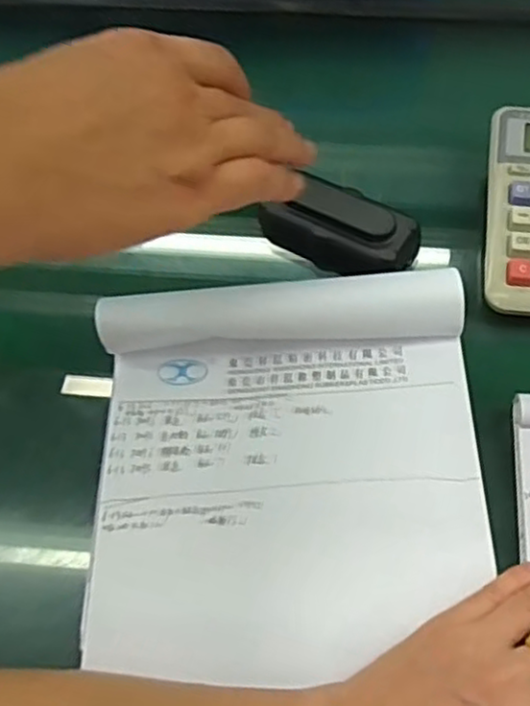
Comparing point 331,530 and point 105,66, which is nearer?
point 105,66

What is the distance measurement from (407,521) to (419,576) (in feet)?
0.10

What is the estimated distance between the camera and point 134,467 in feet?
1.33

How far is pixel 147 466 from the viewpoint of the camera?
16.02 inches

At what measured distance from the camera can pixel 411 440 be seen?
39.2cm

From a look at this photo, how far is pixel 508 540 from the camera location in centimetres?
35.8

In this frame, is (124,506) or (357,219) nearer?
(124,506)

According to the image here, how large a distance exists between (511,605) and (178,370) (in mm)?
231

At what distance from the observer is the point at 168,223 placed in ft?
1.02

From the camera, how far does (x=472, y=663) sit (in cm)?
29.5

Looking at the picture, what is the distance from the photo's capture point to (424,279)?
0.40 m

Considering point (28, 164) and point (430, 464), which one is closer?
point (28, 164)

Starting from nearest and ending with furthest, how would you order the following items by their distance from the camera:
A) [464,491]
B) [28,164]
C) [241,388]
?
[28,164], [464,491], [241,388]

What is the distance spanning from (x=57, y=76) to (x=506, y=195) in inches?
11.39

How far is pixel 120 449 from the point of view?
0.41 meters

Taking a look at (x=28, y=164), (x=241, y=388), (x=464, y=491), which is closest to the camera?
(x=28, y=164)

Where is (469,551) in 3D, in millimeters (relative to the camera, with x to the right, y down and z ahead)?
(108, 104, 356)

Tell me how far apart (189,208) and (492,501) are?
0.22m

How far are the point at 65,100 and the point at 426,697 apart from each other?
0.29 metres

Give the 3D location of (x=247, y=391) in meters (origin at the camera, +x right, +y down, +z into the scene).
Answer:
(-0.009, 0.023, 0.424)

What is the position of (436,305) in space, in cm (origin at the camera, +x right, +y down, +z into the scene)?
(10.3, -2.9, 40.5)

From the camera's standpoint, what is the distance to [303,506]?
383mm
